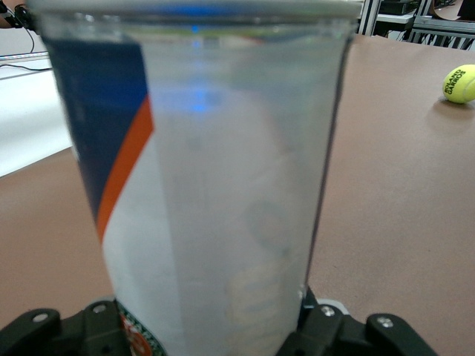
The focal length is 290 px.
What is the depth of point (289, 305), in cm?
9.3
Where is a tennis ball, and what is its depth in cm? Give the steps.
Location: (459, 81)
Edges: (458, 67), (458, 102)
Size in the image = 102 − 67 = 35 px
Actual size ≈ 6.3 cm
Depth = focal length × actual size ÷ size in the image = 290 × 6.3 ÷ 35 = 52.2 cm
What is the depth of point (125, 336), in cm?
8.7
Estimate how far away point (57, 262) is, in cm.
26.0
